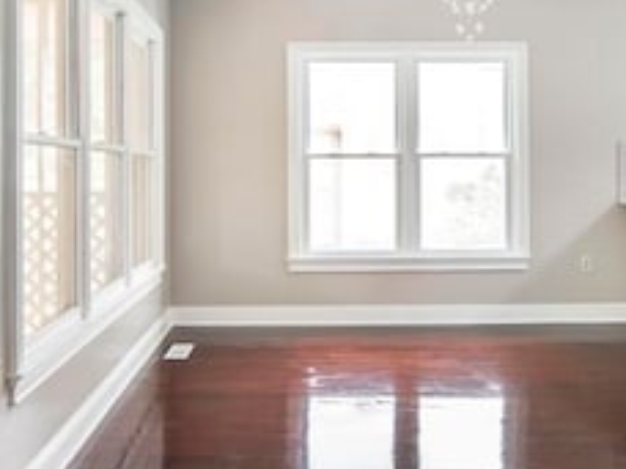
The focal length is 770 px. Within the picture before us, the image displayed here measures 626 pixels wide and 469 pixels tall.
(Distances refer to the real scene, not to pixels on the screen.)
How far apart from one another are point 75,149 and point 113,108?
0.85m

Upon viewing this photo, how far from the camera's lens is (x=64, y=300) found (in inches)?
128

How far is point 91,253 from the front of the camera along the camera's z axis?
350 centimetres

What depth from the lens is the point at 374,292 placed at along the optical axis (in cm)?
572

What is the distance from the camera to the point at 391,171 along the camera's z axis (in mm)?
5729

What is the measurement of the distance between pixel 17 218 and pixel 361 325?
3497 mm

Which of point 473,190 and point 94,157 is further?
point 473,190

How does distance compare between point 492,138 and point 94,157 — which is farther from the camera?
point 492,138

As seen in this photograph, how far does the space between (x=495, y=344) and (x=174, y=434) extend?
7.94 ft

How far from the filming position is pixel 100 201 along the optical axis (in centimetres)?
386

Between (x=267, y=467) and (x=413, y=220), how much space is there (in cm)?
298

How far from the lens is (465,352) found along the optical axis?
487cm

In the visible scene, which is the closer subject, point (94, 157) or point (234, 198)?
point (94, 157)

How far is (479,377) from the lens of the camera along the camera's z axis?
4.32m

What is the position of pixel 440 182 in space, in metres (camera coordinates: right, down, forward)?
(0.96, -0.41, 5.75)

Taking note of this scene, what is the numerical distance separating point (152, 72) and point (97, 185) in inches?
58.0

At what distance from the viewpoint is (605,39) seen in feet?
18.4

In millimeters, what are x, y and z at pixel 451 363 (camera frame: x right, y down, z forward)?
(814, 733, 4603)

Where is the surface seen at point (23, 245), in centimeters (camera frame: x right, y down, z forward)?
(-96, 3, 260)

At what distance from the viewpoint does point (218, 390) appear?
4.08 metres

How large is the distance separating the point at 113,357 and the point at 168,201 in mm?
1824
